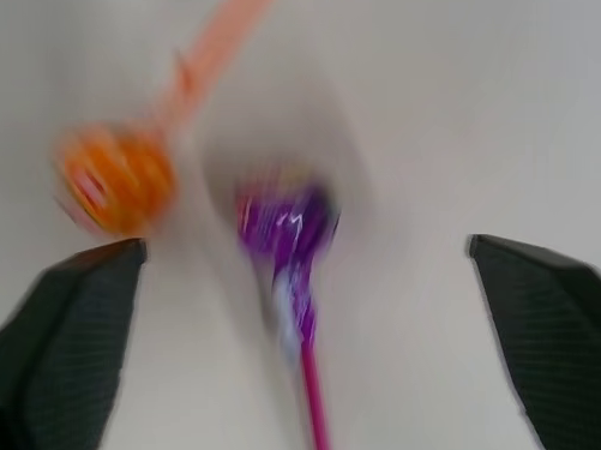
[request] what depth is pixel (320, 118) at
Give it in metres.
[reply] Estimated at 0.132 metres.
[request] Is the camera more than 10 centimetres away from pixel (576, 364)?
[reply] Nope.
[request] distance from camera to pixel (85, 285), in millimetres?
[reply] It's about 71 millimetres away.
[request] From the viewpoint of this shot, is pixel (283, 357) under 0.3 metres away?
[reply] Yep.
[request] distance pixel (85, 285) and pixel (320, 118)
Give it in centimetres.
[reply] ~8.2 centimetres
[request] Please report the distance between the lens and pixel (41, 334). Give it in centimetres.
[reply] Looks like 6.2 centimetres.
